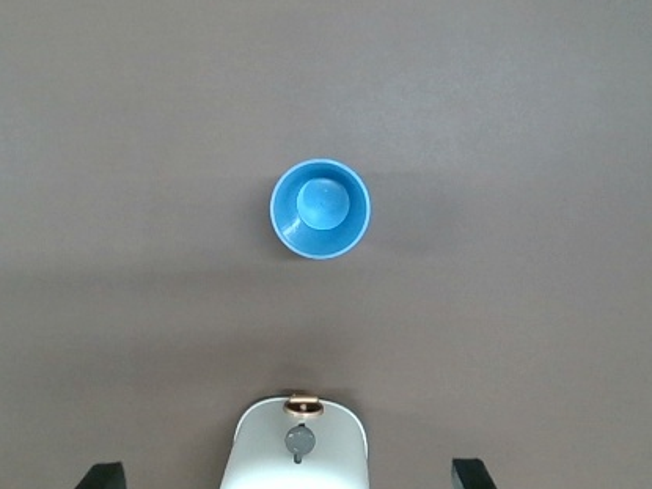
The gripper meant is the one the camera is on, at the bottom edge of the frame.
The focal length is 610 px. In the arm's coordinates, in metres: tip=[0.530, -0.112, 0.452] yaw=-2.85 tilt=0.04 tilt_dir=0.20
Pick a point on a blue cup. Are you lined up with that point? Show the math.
Blue cup: pixel (319, 205)
Where the gripper would land: (331, 261)
Offset right in the picture ≈ -0.010 m
Offset up in the picture ≈ 0.058 m
Picture right, in the arm's axes = (cos(yaw), sin(yaw)) = (cos(-2.85), sin(-2.85)) = (-0.958, -0.287)
Picture up, in the arm's axes = (-sin(yaw), cos(yaw)) = (0.287, -0.958)
Move = offset right × picture right + offset up × picture up = -0.010 × (-0.958, -0.287) + 0.058 × (0.287, -0.958) = (0.026, -0.053) m
Goal = tip + move = (0.530, -0.112) + (0.026, -0.053) = (0.556, -0.165) m
Distance to move = √(0.026² + (-0.053)²) = 0.059 m
Lined up (within 0.02 m)? 0.059 ≥ 0.02, so no
